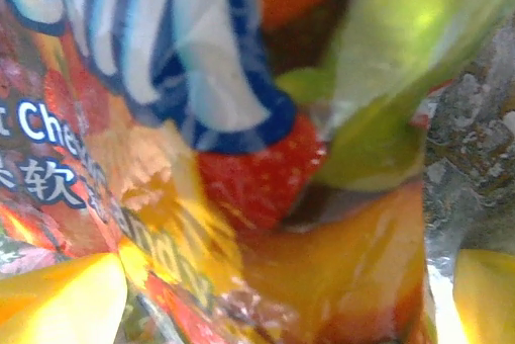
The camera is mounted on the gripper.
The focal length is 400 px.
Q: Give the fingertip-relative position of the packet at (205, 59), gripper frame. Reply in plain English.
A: Move the gripper 12 millimeters to the left, 57 millimeters up and 19 millimeters back.
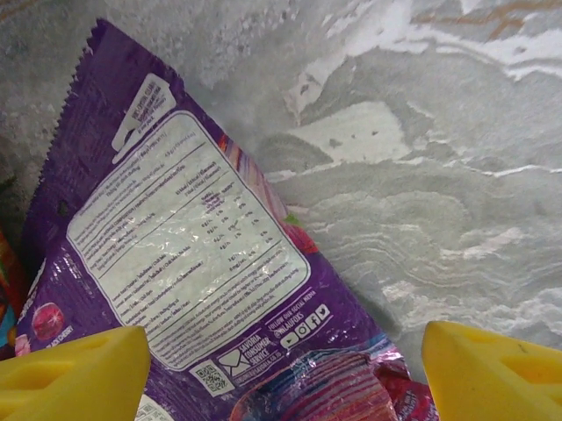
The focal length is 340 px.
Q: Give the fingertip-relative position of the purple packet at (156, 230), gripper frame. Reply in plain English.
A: Move the gripper 38 millimeters to the left, 24 millimeters up and 20 millimeters forward.
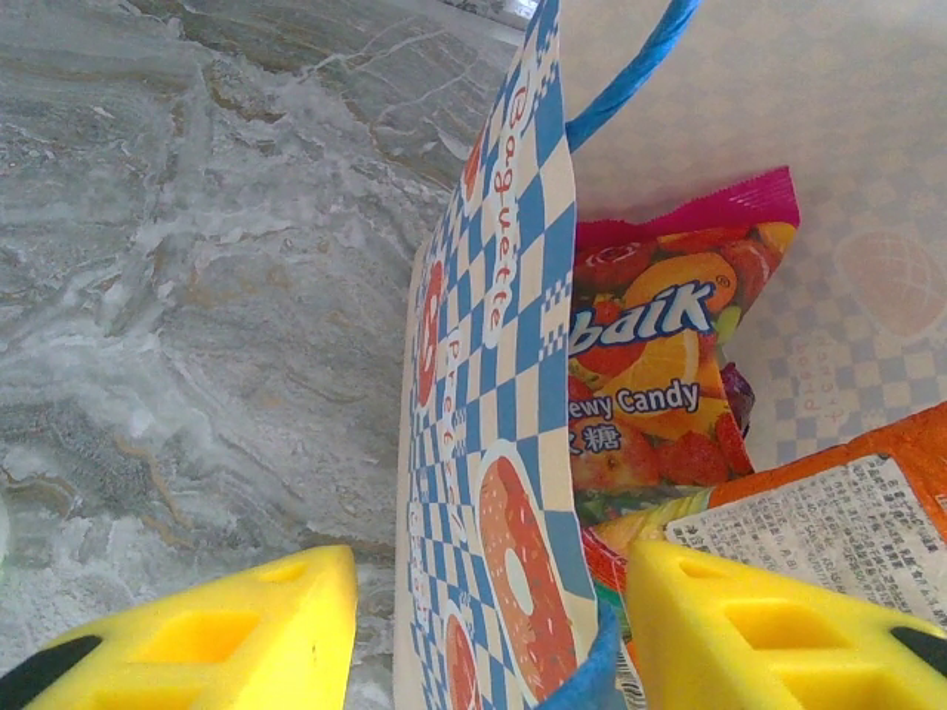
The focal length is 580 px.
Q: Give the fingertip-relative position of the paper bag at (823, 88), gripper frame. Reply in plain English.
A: Move the gripper 116 millimeters to the right, 70 millimeters up and 152 millimeters forward.
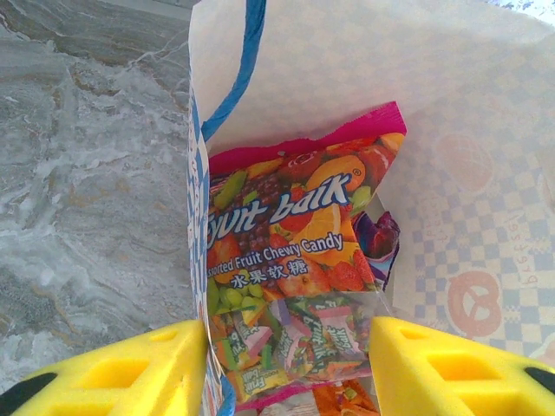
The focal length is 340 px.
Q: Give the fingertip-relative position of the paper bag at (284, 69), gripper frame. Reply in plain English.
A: Move the gripper 2 millimeters to the left, 58 millimeters up and 169 millimeters forward.
